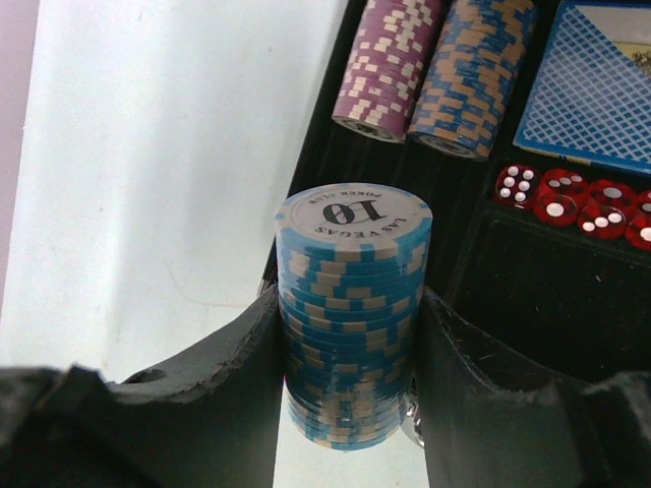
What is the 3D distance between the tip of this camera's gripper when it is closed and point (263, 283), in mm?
102

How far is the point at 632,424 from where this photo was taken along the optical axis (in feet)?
0.12

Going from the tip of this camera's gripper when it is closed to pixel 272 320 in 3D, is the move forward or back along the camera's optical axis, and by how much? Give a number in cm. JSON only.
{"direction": "back", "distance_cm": 3.1}

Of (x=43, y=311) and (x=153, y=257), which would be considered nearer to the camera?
(x=153, y=257)

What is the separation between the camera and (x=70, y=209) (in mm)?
403

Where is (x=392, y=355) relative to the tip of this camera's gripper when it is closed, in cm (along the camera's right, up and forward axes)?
(0.9, -1.0, -3.8)

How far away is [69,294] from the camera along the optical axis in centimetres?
39.5

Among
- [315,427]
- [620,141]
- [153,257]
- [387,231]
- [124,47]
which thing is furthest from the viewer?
[124,47]

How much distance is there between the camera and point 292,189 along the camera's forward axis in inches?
9.29

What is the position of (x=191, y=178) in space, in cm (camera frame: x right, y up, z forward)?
(-9.8, 4.8, 32.7)

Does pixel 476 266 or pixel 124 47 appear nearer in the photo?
pixel 476 266

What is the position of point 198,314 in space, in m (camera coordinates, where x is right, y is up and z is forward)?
(-0.089, -0.050, 0.313)

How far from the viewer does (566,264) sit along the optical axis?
18.7 cm

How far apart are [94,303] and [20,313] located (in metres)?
0.12

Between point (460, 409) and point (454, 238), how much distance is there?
0.430ft

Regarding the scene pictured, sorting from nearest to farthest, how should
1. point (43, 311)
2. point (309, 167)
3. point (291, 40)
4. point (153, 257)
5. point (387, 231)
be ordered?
point (387, 231)
point (309, 167)
point (291, 40)
point (153, 257)
point (43, 311)

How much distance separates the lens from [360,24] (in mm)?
214

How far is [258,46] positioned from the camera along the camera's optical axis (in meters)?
0.30

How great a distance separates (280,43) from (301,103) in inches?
1.90

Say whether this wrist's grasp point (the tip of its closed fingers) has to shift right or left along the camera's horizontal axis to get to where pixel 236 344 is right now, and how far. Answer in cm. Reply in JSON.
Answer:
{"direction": "left", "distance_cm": 2.8}

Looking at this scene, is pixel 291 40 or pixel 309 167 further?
pixel 291 40

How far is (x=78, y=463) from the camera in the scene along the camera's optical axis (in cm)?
4.4

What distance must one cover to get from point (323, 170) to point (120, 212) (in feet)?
0.69

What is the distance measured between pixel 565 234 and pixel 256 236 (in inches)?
7.26

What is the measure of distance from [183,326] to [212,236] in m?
0.07

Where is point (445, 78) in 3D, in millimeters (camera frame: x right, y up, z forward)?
(51, 71, 185)

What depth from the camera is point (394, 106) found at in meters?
0.20
